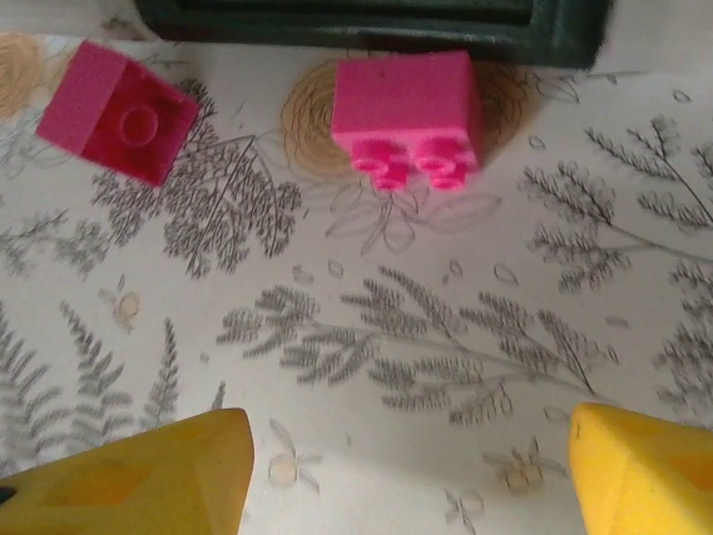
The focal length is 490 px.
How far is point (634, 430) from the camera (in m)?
0.079
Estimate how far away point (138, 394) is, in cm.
15.0
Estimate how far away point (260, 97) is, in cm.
15.8
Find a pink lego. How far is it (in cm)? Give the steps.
Pixel: (113, 112)
Opposite edges: (96, 162), (143, 68)
Size in pixels = sqrt((143 - 96)**2 + (162 - 68)**2) = 105 px
Actual size ~ 3.0 cm
Distance from the camera = focal length * actual size / size in pixels = 490 * 3.0 / 105 = 14.0 cm
